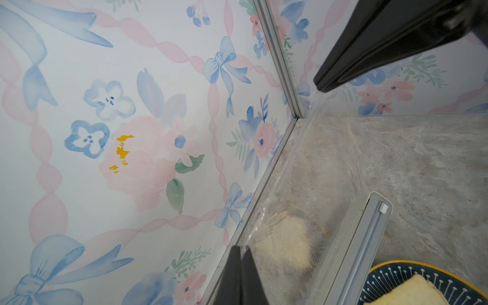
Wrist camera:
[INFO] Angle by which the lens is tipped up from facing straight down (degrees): 53
